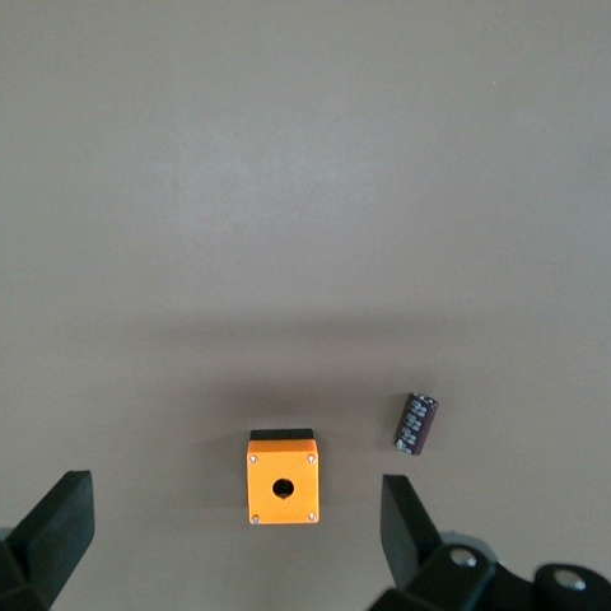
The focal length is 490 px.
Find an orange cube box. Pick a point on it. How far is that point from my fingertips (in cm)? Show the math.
Where the fingertips would meet: pixel (241, 486), depth ≈ 16.4 cm
Orange cube box: pixel (284, 455), depth ≈ 49.5 cm
Forward = object depth − fingertip depth = 49.5 − 16.4 = 33.1 cm
Right of the fingertips ≈ 2.1 cm
Down from the fingertips ≈ 8.9 cm
Straight-line distance = √(forward² + right² + down²) = √(33.1² + 2.1² + 8.9²) = 34.3 cm
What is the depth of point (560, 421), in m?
0.55
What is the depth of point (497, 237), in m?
0.52
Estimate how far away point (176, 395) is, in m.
0.55
